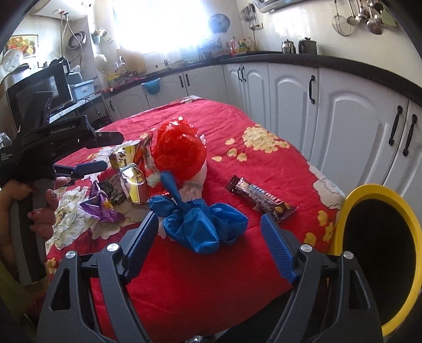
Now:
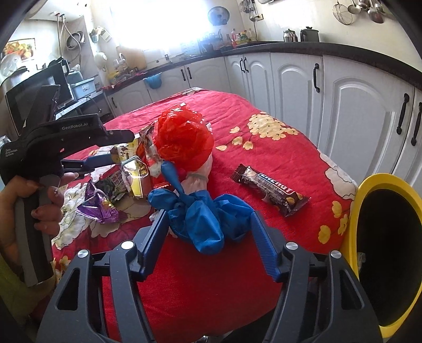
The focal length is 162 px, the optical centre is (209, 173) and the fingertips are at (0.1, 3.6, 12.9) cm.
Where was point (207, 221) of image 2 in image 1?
[204, 226]
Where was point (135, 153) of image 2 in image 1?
[133, 160]
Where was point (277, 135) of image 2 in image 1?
[269, 148]
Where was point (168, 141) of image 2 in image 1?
[165, 151]
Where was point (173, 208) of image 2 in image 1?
[171, 214]
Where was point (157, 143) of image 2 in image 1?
[155, 152]
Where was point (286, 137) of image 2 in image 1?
[277, 150]
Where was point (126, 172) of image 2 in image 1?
[124, 179]
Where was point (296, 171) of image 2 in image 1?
[286, 183]
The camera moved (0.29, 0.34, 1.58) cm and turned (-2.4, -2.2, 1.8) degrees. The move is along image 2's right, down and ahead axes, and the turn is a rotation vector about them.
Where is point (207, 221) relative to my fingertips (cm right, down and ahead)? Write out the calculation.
Match in image 1: (204, 226)
Lens distortion: small
Corrected for the turn = (204, 226) rotated by (2.4, 2.2, -1.8) degrees = (212, 219)
Disparity in x = 212 - 207 = 5 px, too small to triangulate
Depth by eye ≈ 9.2 cm
Right of the camera = (x - centre x) * depth / focal length = (207 - 209) * 9.2 / 162 = -0.1 cm
Down from the camera = (y - centre y) * depth / focal length = (221 - 173) * 9.2 / 162 = 2.7 cm
From the fingertips = (right, down, depth) - fingertips = (-0.1, 2.7, 9.2) - (0.1, 3.6, 12.9) = (-0.2, -0.9, -3.7) cm
Between the fingers? maybe
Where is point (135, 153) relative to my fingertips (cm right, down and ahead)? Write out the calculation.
Match in image 1: (133, 160)
Lens distortion: small
Corrected for the turn = (133, 160) rotated by (2.4, 2.2, -1.8) degrees = (140, 156)
Disparity in x = 140 - 135 = 5 px, too small to triangulate
Depth by eye ≈ 19.4 cm
Right of the camera ≈ -9.6 cm
Down from the camera ≈ -2.6 cm
From the fingertips = (right, down, depth) - fingertips = (-9.6, -2.6, 19.4) - (0.1, 3.6, 12.9) = (-9.7, -6.2, 6.5) cm
Between the fingers? no
